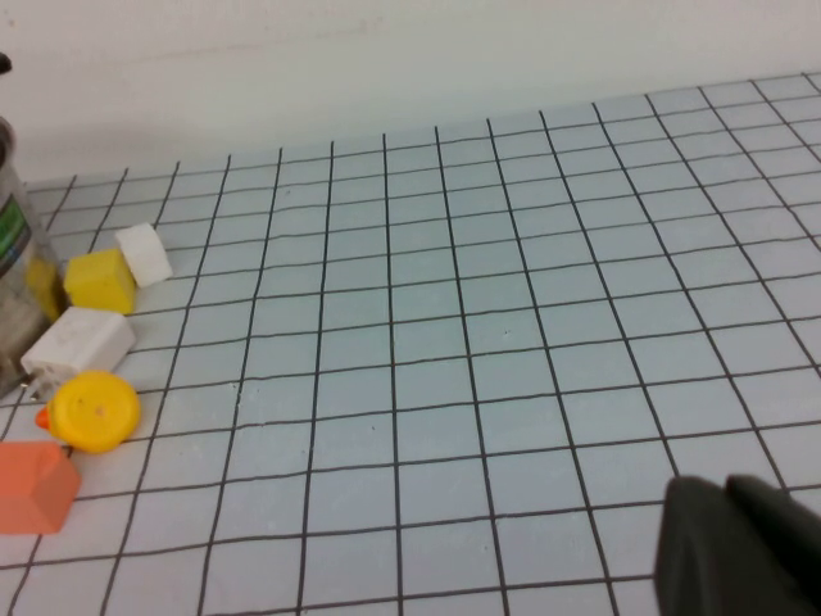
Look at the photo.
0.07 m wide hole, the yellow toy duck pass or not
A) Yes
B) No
A

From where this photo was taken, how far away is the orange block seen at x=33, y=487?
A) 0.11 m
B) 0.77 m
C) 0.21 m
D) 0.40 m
D

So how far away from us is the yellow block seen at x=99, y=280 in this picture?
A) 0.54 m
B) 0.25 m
A

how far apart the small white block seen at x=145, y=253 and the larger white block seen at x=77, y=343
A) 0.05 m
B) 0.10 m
B

